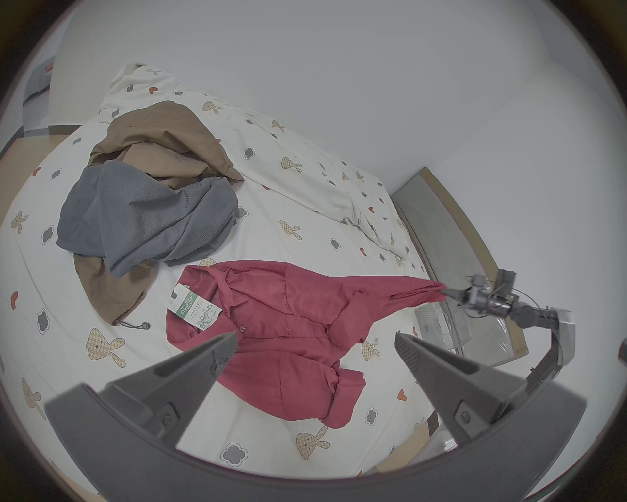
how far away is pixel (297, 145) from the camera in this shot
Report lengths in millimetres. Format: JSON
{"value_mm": 763}
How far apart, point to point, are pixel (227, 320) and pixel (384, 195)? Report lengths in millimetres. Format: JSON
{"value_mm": 1116}
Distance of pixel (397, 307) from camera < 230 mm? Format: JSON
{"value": false}
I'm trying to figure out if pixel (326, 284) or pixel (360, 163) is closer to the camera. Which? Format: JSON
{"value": "pixel (326, 284)"}
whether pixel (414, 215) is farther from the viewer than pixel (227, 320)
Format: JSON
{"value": true}
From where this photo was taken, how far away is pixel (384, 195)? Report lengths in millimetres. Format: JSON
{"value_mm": 1040}
